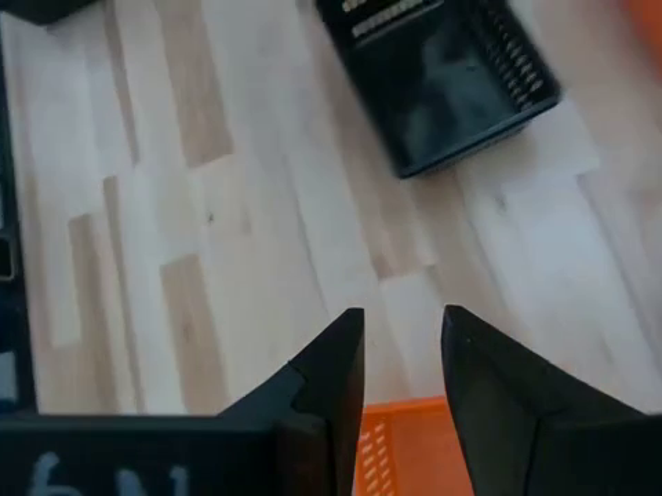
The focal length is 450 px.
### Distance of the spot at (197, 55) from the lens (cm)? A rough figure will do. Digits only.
43

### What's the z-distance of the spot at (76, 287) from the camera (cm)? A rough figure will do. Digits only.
42

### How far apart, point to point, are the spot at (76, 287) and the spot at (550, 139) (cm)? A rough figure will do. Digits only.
42

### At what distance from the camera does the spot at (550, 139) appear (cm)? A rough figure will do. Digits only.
31

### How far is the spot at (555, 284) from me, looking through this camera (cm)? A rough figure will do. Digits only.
30

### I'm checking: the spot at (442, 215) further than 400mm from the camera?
no

